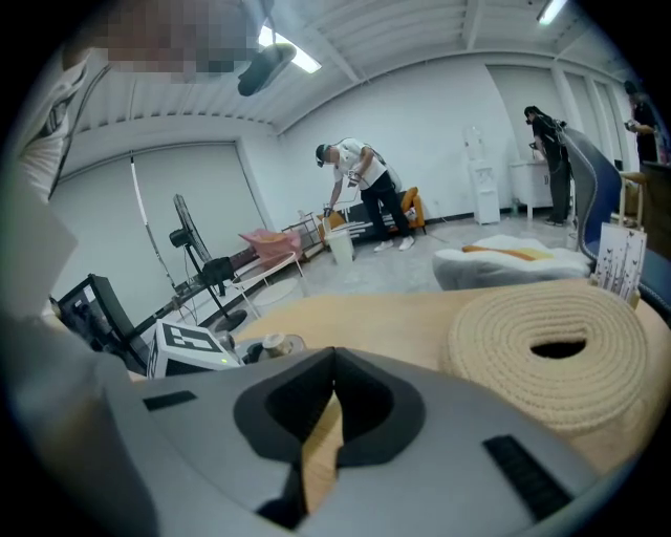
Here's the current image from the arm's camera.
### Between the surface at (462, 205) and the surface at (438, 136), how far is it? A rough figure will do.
The 3D distance between the surface at (438, 136) and the surface at (462, 205) comes to 1.2 m.

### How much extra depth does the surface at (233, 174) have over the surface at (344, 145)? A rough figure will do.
Behind the surface at (344, 145), at a greater camera distance, sits the surface at (233, 174), by 0.8 m.

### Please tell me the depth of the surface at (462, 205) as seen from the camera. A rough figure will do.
Looking through the camera, the surface at (462, 205) is about 2.1 m away.

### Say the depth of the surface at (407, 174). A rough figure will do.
The depth of the surface at (407, 174) is 2.3 m.

